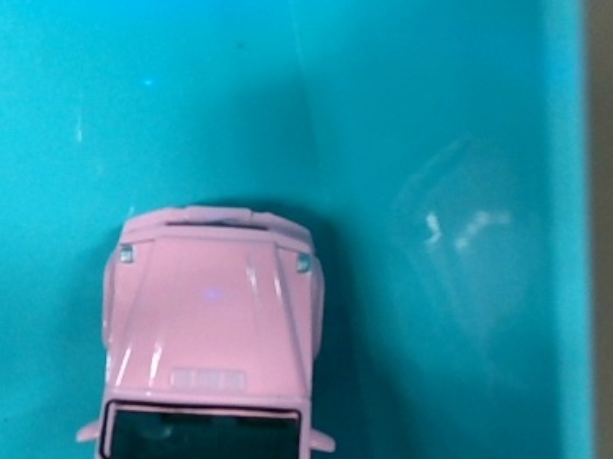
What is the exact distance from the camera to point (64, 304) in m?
0.16

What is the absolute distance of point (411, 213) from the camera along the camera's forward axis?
14.1 cm

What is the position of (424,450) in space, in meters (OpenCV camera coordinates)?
(0.029, 0.055, 0.155)

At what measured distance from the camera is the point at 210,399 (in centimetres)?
12.3

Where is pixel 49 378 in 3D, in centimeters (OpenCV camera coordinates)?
(-6.8, 3.9, 15.9)

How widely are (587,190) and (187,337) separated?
115 millimetres

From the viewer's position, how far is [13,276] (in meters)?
0.15

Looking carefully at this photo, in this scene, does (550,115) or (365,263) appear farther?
(365,263)

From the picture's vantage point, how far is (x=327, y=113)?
0.492 feet

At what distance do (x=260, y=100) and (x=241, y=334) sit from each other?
0.190 feet

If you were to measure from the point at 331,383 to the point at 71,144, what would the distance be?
9.0cm

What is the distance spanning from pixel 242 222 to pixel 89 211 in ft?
0.13

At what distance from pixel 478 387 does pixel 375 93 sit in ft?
0.22

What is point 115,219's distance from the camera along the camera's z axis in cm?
15.3

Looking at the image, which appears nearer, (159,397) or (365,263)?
(159,397)

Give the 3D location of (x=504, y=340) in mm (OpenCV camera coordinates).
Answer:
(41, 23, 133)

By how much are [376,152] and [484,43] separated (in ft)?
0.10

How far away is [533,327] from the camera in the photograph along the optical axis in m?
0.13

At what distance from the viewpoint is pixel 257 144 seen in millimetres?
155

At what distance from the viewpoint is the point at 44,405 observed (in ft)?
0.53
